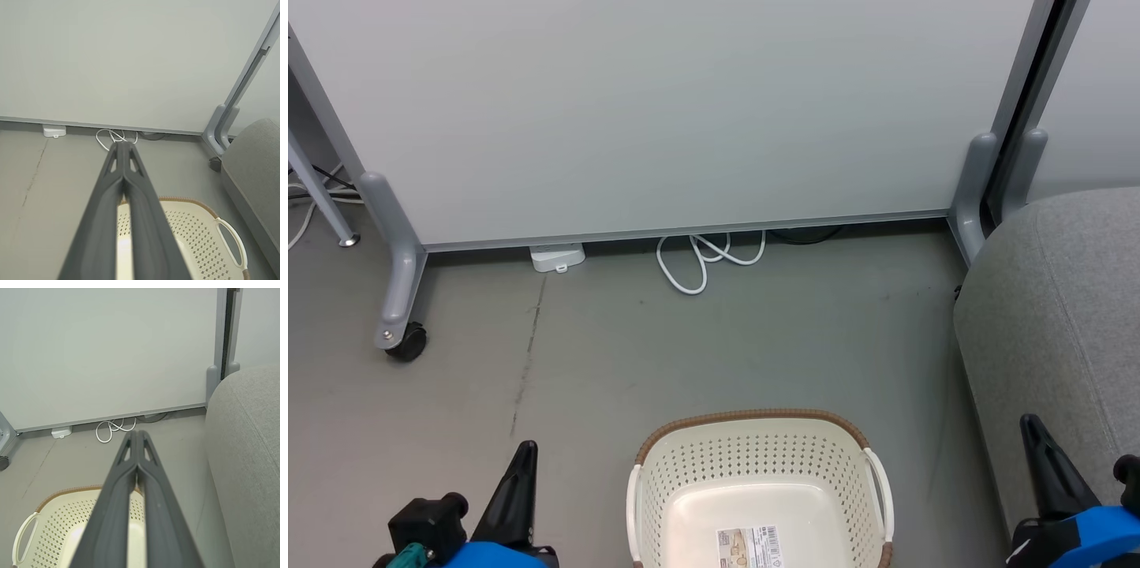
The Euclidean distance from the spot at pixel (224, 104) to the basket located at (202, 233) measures 59.1 cm.
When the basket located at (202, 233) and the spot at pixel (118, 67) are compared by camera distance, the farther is the spot at pixel (118, 67).
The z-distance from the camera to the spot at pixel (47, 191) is 59.3 cm.
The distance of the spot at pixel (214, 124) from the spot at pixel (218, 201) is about 36.7 cm.
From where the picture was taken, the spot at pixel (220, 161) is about 85.6 cm away.
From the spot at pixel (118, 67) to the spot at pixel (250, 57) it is 52.2 cm.
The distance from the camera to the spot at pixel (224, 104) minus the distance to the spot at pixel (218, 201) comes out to 13.4 cm.
